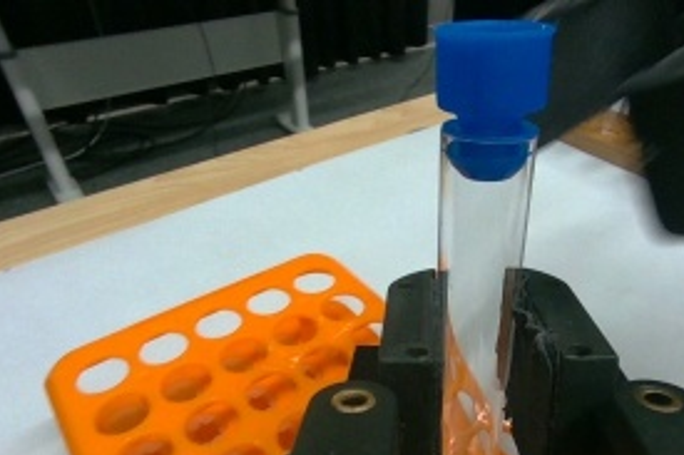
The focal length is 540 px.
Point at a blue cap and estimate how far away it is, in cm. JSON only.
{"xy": [493, 53], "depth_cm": 6.0}
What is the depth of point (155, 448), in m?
0.177
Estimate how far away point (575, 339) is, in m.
0.076
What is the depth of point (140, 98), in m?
1.925
